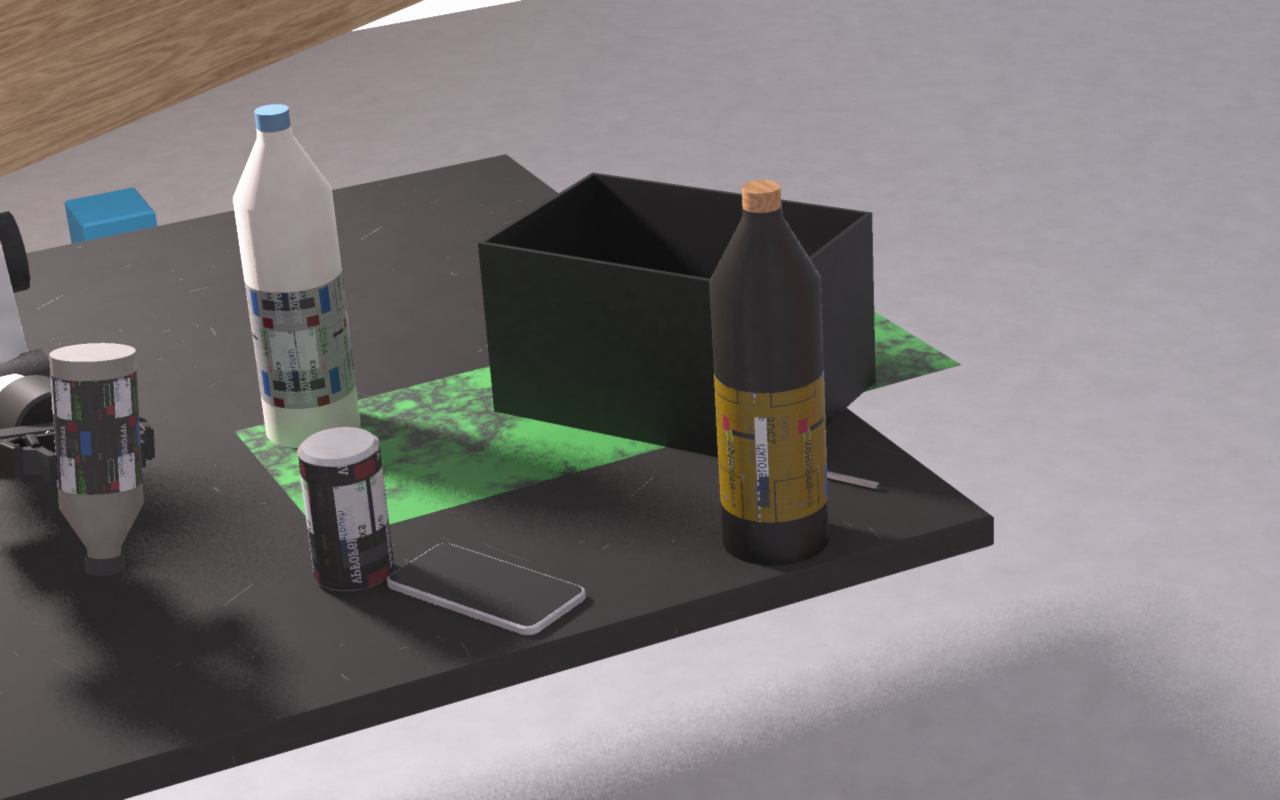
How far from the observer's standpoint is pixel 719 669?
3505 mm

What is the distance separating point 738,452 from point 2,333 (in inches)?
25.66

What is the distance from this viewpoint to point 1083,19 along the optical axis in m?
6.376

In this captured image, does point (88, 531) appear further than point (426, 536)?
No

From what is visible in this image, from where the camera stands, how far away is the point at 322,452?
189.3 centimetres

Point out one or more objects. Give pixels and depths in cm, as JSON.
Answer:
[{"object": "can", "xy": [346, 509], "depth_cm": 189.6}]

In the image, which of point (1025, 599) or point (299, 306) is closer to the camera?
point (299, 306)

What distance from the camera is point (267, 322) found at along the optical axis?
7.004 ft

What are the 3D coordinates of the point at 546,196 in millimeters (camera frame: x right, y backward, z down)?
(-108, -2751, -236)

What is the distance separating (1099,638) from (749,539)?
1.715m

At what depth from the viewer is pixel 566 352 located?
7.069 feet

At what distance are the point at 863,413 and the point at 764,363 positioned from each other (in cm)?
242.6

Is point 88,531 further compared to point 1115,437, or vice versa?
point 1115,437

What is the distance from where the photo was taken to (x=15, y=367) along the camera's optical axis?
2.027 meters

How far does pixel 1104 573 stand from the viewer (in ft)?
12.112

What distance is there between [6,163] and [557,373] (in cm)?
389.9

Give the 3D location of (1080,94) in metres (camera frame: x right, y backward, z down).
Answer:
(1.077, -5.807, -0.747)

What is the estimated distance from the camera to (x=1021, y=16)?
253.40 inches
